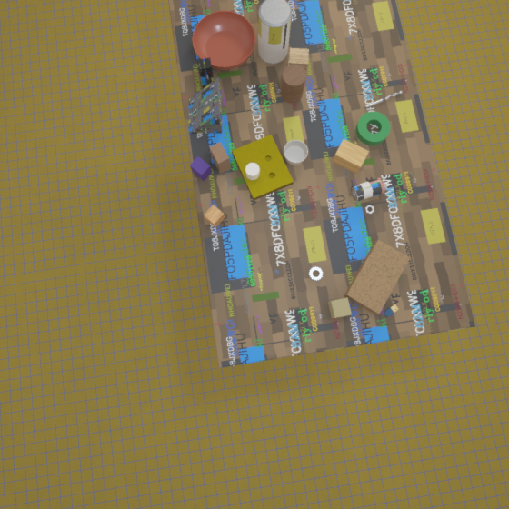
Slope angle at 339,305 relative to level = 0 deg
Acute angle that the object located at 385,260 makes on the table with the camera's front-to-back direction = 32 deg
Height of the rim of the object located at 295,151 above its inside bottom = 2.0 cm
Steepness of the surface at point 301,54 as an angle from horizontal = 0 deg
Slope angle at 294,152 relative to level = 0 deg
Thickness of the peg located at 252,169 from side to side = 2.8 cm
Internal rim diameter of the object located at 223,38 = 13.4 cm
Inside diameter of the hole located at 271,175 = 1.4 cm
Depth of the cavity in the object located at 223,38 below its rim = 3.1 cm
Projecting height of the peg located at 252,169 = 2.4 cm
